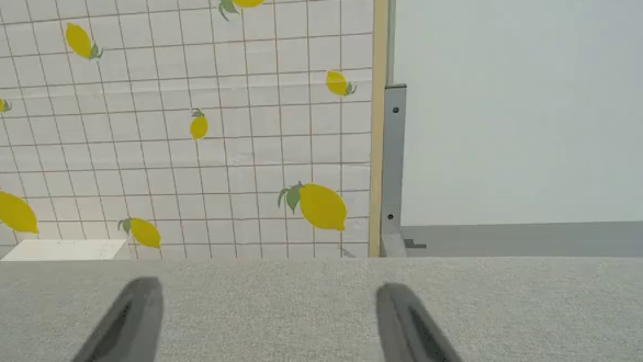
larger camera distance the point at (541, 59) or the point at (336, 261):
The point at (541, 59).
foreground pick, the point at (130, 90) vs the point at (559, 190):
The point at (130, 90).
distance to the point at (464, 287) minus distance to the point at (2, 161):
-21.8 inches.
